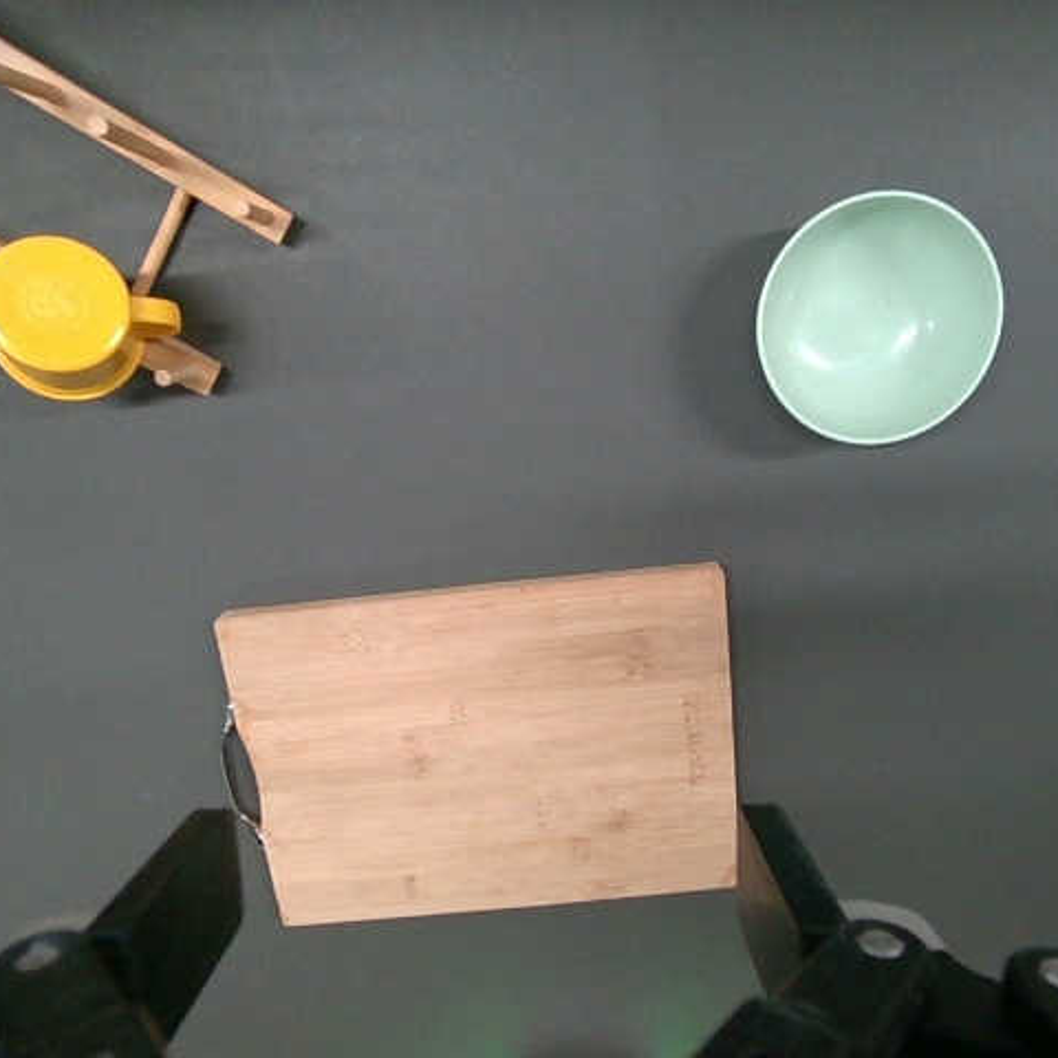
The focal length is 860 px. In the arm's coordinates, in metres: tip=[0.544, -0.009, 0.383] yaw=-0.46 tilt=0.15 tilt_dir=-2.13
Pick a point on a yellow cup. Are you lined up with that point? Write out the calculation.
Yellow cup: pixel (60, 314)
Going straight down, the gripper lands at: (536, 493)
Offset right in the picture ≈ -0.227 m
Offset up in the picture ≈ 0.113 m
Picture right, in the arm's axes = (cos(yaw), sin(yaw)) = (cos(-0.46), sin(-0.46)) = (0.896, -0.444)
Picture up, in the arm's axes = (-sin(yaw), cos(yaw)) = (0.444, 0.896)
Move = offset right × picture right + offset up × picture up = -0.227 × (0.896, -0.444) + 0.113 × (0.444, 0.896) = (-0.153, 0.202) m
Goal = tip + move = (0.544, -0.009) + (-0.153, 0.202) = (0.391, 0.193) m
Distance to move = √((-0.153)² + 0.202²) = 0.253 m
Lined up (within 0.02 m)? 0.253 ≥ 0.02, so no
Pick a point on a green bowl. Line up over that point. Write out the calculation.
Green bowl: pixel (882, 296)
Going straight down, the gripper lands at: (536, 493)
Offset right in the picture ≈ 0.205 m
Offset up in the picture ≈ 0.117 m
Picture right, in the arm's axes = (cos(yaw), sin(yaw)) = (cos(-0.46), sin(-0.46)) = (0.896, -0.444)
Picture up, in the arm's axes = (-sin(yaw), cos(yaw)) = (0.444, 0.896)
Move = offset right × picture right + offset up × picture up = 0.205 × (0.896, -0.444) + 0.117 × (0.444, 0.896) = (0.236, 0.014) m
Goal = tip + move = (0.544, -0.009) + (0.236, 0.014) = (0.780, 0.005) m
Distance to move = √(0.236² + 0.014²) = 0.236 m
Lined up to begin with (within 0.02 m)? 0.236 ≥ 0.02, so no
